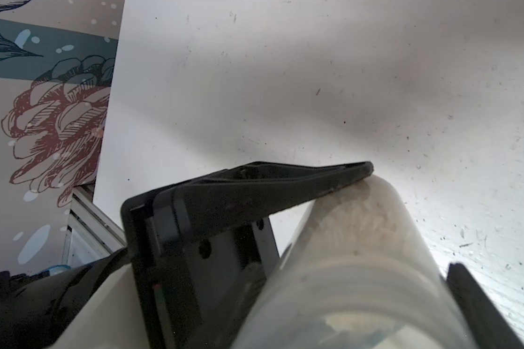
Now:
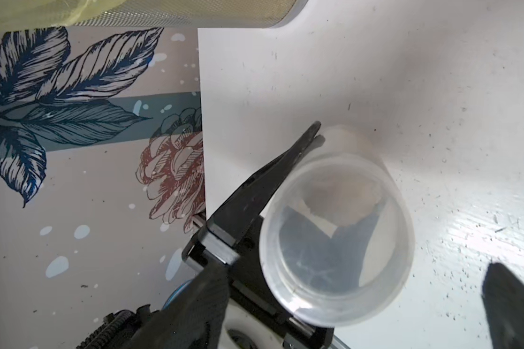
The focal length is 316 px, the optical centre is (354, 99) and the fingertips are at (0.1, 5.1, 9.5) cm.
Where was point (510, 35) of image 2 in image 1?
[513, 53]
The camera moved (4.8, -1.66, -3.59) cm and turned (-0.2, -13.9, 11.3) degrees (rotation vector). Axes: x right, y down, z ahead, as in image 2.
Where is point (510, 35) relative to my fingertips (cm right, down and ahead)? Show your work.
Match in image 1: (513, 53)
Lens distortion: small
Corrected for the turn = (513, 53) rotated by (0.2, 13.9, -11.3) degrees = (609, 0)
Parallax in x = 609 - 510 = 99 px
Pixels from centre = 609 - 354 = 255 px
Depth = (focal length * move right - pixels from centre * move ahead) / parallax = (316 * 4.8 - 255 * (-3.59)) / 99 = (1516.8 - (-915.45)) / 99 = 2432.25 / 99 = 24.6 cm
Right of the camera: about 12.1 cm
Down from the camera: about -4.6 cm
Offset = (right, down, depth) - fingertips = (12.1, -4.6, 24.6) - (0.1, 5.1, 9.5) = (12.0, -9.7, 15.1) cm
Would the fingertips close on that exact spot? no
